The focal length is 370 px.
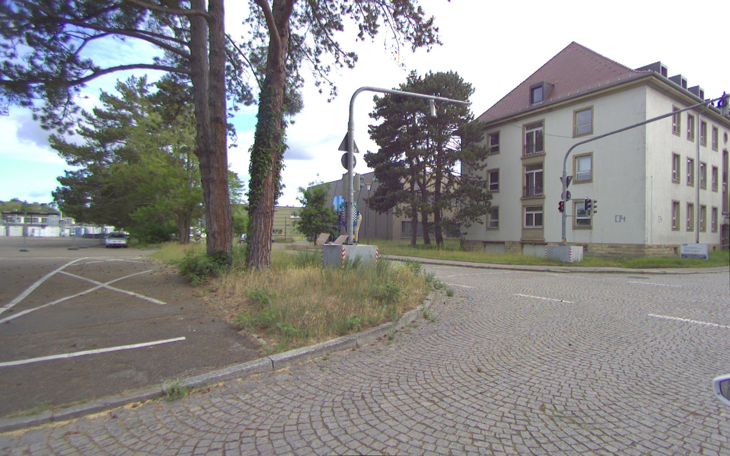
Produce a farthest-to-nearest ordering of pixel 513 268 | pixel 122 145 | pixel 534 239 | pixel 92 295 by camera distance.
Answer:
pixel 122 145 → pixel 534 239 → pixel 513 268 → pixel 92 295

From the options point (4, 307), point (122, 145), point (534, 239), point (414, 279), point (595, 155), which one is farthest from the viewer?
point (122, 145)

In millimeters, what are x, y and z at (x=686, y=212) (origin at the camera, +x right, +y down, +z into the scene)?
(26142, -1417, 30665)

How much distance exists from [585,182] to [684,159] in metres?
9.60

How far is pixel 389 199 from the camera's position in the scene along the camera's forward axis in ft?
109

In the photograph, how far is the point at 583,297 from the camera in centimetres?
903

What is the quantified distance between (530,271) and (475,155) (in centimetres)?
1832

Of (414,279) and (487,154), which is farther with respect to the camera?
(487,154)

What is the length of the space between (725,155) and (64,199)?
64.7 m

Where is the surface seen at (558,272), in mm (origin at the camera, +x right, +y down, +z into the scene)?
(7657, 1602, 15043)

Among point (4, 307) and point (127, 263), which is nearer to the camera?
point (4, 307)

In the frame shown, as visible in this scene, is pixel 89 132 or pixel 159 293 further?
pixel 89 132

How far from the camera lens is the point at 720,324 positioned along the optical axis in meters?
6.37

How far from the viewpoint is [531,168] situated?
32.7 m

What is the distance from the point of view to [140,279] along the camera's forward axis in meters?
9.84

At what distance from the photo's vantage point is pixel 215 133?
33.6 feet

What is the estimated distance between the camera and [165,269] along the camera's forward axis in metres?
11.8

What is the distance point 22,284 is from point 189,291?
3.88 meters

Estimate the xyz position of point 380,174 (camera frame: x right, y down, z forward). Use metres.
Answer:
(1.17, -5.13, 35.22)

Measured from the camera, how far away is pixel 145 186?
36.1 meters

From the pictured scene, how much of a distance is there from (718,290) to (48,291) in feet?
54.1

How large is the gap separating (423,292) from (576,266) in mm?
13058

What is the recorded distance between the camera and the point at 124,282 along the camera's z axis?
928 cm
